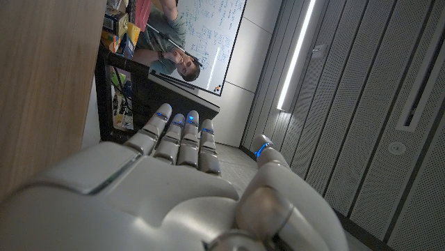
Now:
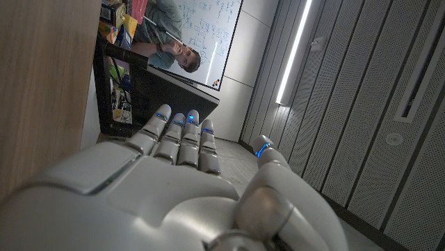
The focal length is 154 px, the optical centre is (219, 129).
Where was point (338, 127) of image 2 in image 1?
[339, 135]
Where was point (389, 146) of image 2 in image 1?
[391, 155]
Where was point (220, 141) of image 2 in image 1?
[221, 146]
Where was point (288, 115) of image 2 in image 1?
[288, 123]
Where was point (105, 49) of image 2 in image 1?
[107, 59]
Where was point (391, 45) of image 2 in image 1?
[392, 54]
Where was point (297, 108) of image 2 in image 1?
[297, 117]
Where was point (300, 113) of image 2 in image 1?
[301, 122]
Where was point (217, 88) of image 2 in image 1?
[219, 94]
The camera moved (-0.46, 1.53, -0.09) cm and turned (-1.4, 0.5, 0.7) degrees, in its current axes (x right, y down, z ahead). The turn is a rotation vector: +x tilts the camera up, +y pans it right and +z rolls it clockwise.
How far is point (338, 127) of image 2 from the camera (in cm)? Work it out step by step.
Same point in image 1: (339, 135)
Lens distortion: small
Corrected for the turn = (339, 135) rotated by (1.4, -0.5, -0.7) degrees = (337, 130)
Disparity in y = 130 − 127 = 3 px, too small to triangulate
Depth ≈ 129.6 cm
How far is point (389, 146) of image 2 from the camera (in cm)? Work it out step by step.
Same point in image 1: (391, 155)
Lens distortion: small
Corrected for the turn = (391, 155) rotated by (1.4, -0.5, -0.7) degrees = (388, 149)
Disparity in y = 149 − 146 = 3 px, too small to triangulate
Depth ≈ 100.6 cm
